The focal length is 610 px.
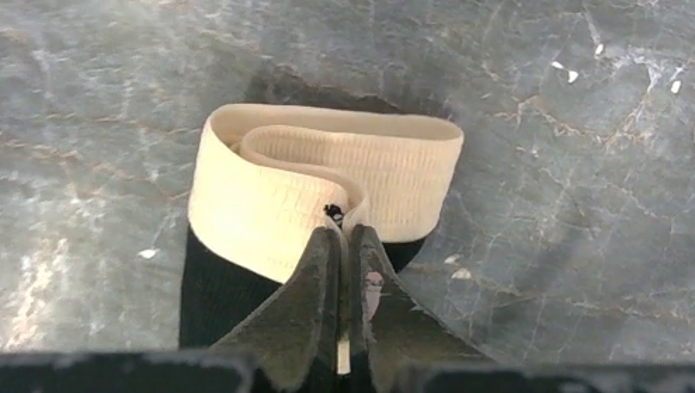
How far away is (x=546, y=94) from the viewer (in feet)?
0.589

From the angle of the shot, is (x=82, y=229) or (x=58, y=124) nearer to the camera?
(x=58, y=124)

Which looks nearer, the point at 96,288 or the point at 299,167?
the point at 299,167

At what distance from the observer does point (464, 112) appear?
0.183 m

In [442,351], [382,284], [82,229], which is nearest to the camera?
[442,351]

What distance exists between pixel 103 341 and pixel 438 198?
0.474 feet

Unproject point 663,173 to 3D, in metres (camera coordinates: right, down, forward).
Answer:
(0.101, -0.008, 0.192)

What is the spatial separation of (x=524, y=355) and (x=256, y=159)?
0.137m

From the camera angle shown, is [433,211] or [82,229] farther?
[82,229]

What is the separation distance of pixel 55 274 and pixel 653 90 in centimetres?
21.0

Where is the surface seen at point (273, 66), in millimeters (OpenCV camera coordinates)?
(-22, -38, 177)

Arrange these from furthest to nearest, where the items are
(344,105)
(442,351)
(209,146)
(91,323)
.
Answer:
(91,323) → (344,105) → (209,146) → (442,351)

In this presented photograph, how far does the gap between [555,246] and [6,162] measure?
18.5 cm

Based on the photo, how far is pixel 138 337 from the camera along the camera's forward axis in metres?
0.236

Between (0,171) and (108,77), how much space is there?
53 mm

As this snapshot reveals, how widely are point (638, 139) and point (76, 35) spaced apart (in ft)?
0.563

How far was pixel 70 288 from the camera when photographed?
0.224m

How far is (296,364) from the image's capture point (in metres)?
0.073

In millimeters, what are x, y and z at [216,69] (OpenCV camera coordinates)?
(-39, -38, 178)

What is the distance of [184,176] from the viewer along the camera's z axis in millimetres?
198

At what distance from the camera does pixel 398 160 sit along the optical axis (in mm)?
172

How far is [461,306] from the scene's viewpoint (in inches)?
8.80

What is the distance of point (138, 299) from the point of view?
0.226 m
